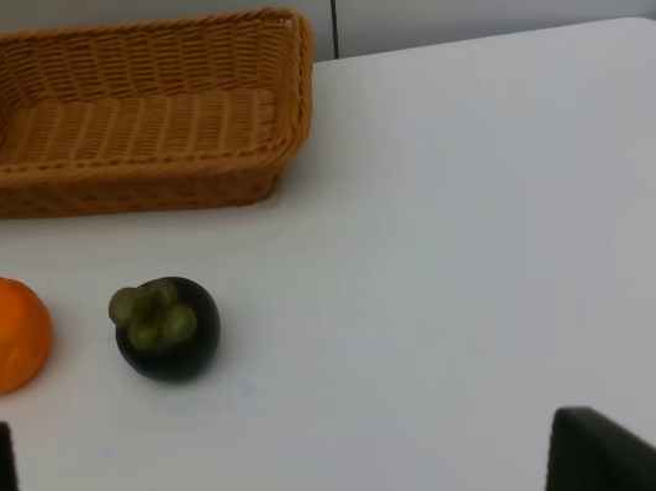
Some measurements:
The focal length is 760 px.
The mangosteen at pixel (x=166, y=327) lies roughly 30.6 centimetres from the fingertips.
